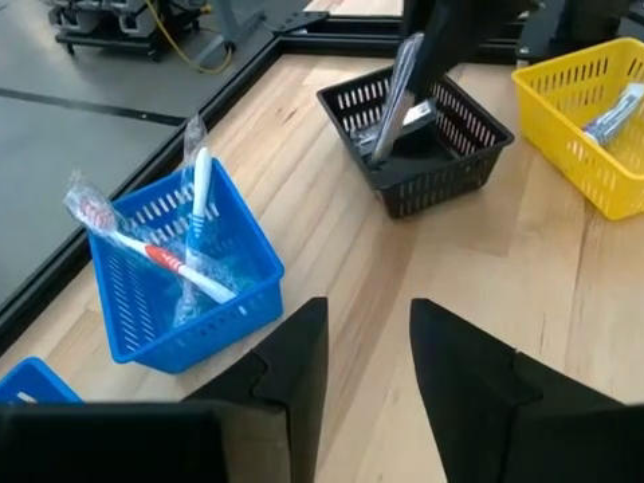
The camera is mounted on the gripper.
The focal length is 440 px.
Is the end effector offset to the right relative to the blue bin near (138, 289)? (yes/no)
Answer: yes
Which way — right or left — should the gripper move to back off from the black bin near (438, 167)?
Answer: left
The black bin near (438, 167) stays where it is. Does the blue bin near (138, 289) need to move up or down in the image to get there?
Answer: up
